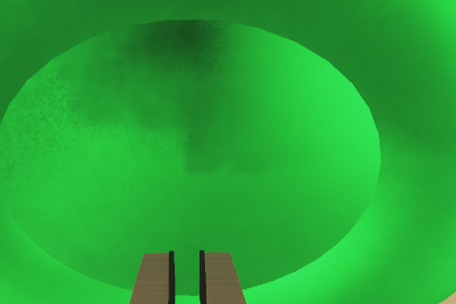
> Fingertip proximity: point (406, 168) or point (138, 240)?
point (138, 240)
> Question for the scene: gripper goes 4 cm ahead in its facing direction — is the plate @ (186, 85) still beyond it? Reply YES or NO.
NO
